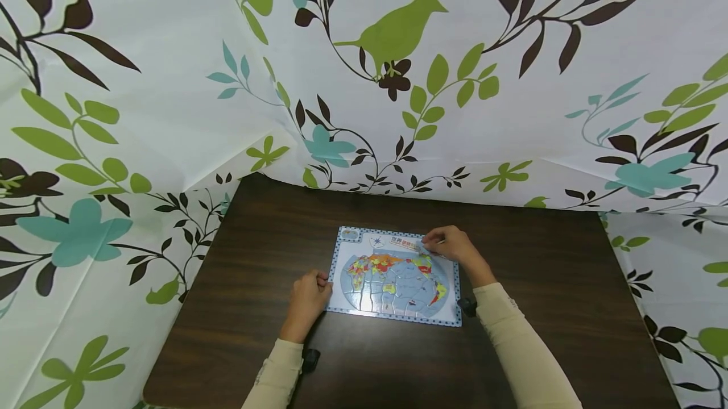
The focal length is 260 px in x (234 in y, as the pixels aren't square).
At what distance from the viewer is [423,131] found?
0.422 m

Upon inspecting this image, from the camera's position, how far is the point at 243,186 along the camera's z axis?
74.4cm

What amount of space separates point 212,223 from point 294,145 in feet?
0.965

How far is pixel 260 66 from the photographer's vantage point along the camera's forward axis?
0.400 meters

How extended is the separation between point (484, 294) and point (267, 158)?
52.3cm

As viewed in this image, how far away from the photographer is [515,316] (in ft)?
1.322

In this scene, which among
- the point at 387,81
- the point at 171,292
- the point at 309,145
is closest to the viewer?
the point at 387,81

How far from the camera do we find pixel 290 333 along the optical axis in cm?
44.9

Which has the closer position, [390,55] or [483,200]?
[390,55]

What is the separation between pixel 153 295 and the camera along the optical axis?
483 millimetres

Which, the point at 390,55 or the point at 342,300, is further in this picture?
the point at 342,300

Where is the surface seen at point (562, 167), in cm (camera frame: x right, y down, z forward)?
(38.6, -8.2, 51.5)

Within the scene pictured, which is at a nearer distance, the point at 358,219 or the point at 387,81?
the point at 387,81

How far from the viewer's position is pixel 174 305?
541mm

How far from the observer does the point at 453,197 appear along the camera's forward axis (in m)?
0.656

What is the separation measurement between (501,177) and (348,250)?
397 millimetres

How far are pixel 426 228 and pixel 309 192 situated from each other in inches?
13.35

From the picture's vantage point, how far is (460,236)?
53.4cm

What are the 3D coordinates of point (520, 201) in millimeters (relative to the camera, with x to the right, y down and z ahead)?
(379, -9, 646)

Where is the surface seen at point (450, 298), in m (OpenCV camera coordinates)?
(0.186, 0.233, 0.581)

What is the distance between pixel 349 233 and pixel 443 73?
0.451 meters

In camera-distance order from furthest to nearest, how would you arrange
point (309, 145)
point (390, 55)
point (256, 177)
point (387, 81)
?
point (256, 177) → point (309, 145) → point (387, 81) → point (390, 55)

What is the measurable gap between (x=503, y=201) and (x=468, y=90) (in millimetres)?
407
